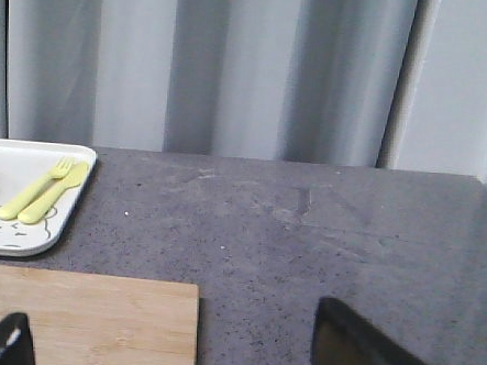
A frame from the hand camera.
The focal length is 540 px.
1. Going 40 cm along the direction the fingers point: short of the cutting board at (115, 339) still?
no
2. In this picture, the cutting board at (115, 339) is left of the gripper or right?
left
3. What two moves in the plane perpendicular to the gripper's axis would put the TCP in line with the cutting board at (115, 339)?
left by 4.2 cm, then down by 16.2 cm
